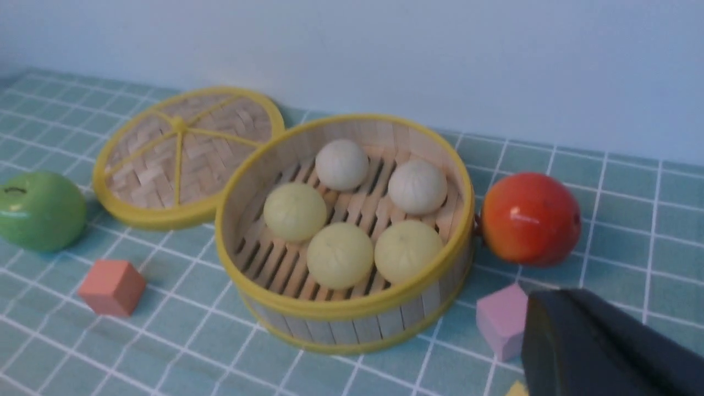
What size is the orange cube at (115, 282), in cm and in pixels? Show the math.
Physical size ≈ 5.7 cm
Opposite edges: (98, 314), (127, 261)
Size in pixels = √((127 - 98)² + (314 - 261)²) = 60 px
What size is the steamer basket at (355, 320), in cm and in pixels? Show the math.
Physical size ≈ 21.1 cm
Opposite edges: (217, 243), (473, 226)
Size in pixels = √((473 - 217)² + (243 - 226)²) = 257 px
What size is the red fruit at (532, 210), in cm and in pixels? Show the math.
Physical size ≈ 7.3 cm
Opposite edges: (523, 264), (539, 173)
Size in pixels = √((539 - 523)² + (264 - 173)²) = 92 px
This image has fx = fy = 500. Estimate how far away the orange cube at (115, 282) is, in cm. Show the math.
Depth = focal length × physical size / size in pixels = 500 × 5.7 / 60 = 47.5 cm
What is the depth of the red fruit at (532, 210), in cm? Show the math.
Depth = focal length × physical size / size in pixels = 500 × 7.3 / 92 = 39.7 cm
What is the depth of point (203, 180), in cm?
52.0
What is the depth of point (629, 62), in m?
0.430
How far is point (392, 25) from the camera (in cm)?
48.6
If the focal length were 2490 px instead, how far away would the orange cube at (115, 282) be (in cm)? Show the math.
Depth = focal length × physical size / size in pixels = 2490 × 5.7 / 60 = 236.6 cm
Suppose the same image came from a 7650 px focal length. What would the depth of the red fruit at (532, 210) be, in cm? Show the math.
Depth = focal length × physical size / size in pixels = 7650 × 7.3 / 92 = 607.0 cm
